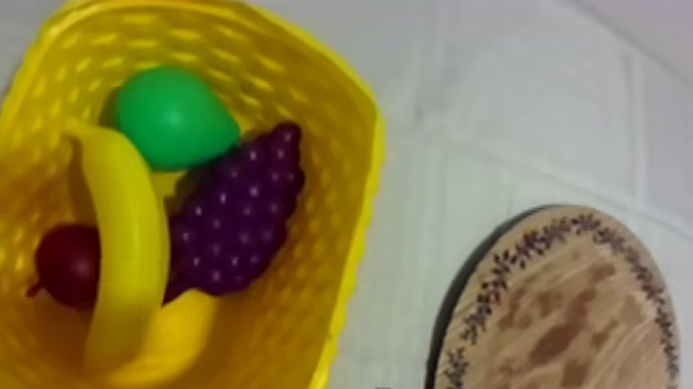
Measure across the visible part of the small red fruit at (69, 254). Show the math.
Real size ≈ 4.6 cm
Endpoints: (61, 303), (74, 224)
Size in pixels = √((74 − 61)² + (303 − 224)²) = 80 px
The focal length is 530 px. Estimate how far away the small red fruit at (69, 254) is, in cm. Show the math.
Depth = focal length × real size / size in pixels = 530 × 4.6 / 80 = 30.5 cm
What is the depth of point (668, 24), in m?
0.469
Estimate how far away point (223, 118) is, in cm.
30.7
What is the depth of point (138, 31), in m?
0.268
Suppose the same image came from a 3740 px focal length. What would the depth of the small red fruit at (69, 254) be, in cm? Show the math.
Depth = focal length × real size / size in pixels = 3740 × 4.6 / 80 = 215.1 cm
